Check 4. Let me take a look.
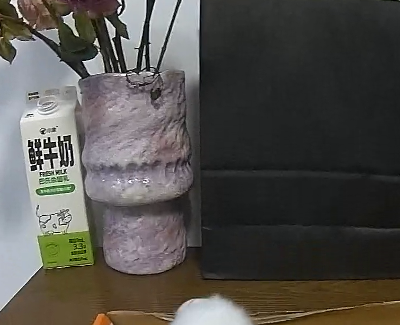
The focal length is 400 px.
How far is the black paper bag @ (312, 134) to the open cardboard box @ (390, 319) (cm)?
22.2 cm

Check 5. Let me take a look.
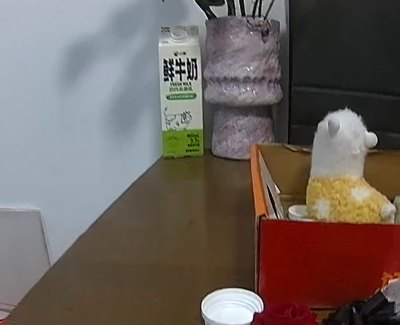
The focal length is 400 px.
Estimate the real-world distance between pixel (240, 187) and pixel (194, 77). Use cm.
23.8 cm

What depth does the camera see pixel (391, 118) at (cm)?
60.5 cm

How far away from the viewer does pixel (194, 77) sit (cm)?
67.6 cm

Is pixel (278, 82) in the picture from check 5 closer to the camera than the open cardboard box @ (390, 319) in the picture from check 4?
Nope

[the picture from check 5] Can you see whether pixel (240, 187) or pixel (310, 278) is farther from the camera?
Pixel (240, 187)

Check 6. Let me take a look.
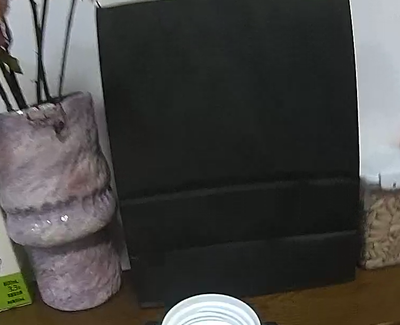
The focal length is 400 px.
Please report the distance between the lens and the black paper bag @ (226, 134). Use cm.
39.4 cm

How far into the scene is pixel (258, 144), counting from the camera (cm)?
39.5 cm

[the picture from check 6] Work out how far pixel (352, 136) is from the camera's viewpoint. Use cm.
38.3 cm

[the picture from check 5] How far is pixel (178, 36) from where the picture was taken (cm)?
67.2 cm

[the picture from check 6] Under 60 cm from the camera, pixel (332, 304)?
Yep

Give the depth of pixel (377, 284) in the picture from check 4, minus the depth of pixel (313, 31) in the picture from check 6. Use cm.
5.8 cm

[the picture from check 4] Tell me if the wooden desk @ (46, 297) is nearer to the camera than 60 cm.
Yep

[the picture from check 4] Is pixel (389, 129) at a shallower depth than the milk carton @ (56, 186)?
Yep

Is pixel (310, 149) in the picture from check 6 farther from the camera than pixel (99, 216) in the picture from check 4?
Nope

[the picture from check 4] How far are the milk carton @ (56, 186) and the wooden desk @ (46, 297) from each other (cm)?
13.8 cm

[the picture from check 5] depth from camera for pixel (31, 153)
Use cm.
88.4 cm

